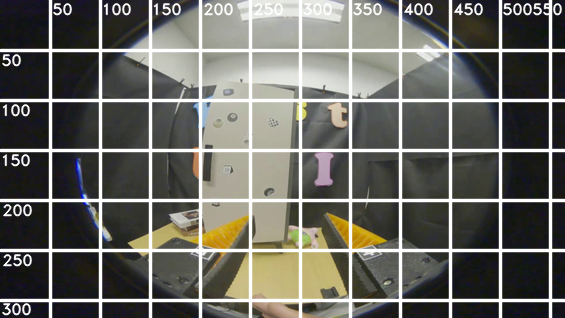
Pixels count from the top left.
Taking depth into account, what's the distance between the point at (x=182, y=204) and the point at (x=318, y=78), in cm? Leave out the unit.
202.2

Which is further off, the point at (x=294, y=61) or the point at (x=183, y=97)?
point at (x=294, y=61)

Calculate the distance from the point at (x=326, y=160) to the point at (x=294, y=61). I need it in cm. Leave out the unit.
152.6

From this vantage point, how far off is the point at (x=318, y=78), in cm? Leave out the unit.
134.1

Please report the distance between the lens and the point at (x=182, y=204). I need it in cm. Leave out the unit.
98.1

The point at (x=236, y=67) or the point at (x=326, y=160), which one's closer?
point at (x=326, y=160)

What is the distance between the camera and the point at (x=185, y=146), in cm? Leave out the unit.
102.0

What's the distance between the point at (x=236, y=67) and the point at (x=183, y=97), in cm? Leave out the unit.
90.5

